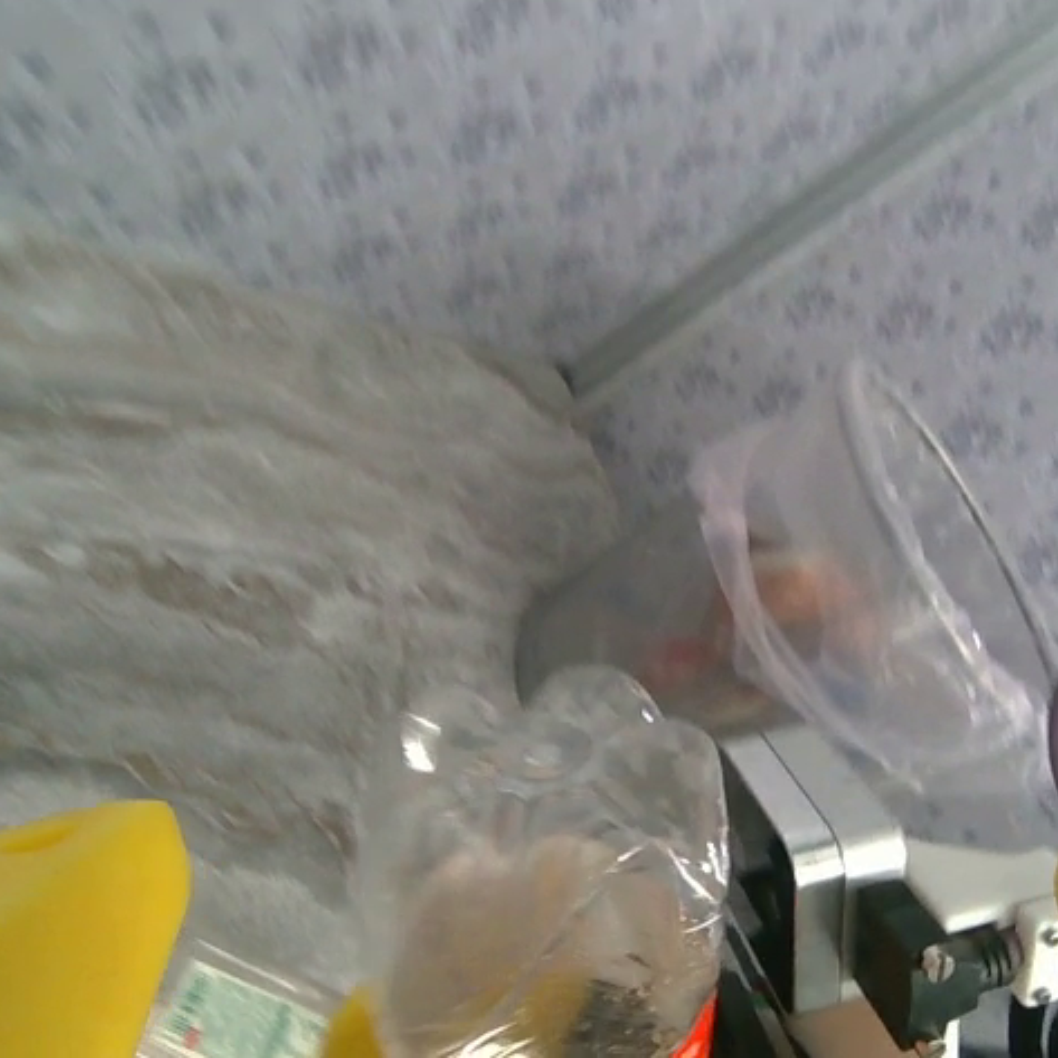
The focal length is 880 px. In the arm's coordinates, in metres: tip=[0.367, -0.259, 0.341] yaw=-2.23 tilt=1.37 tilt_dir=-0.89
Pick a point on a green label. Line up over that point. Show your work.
Green label: pixel (222, 1014)
Spot straight below the gripper: left of the picture
Offset right in the picture ≈ 0.088 m
Offset up in the picture ≈ 0.059 m
Picture right, in the arm's axes = (cos(yaw), sin(yaw)) = (cos(-2.23), sin(-2.23)) = (-0.612, -0.790)
Picture up, in the arm's axes = (-sin(yaw), cos(yaw)) = (0.790, -0.612)
Move = offset right × picture right + offset up × picture up = 0.088 × (-0.612, -0.790) + 0.059 × (0.790, -0.612) = (-0.007, -0.106) m
New position = tip + move = (0.367, -0.259) + (-0.007, -0.106) = (0.360, -0.365) m
Distance to move = √((-0.007)² + (-0.106)²) = 0.106 m
Lined up before moving (within 0.02 m)? 0.106 ≥ 0.02, so no
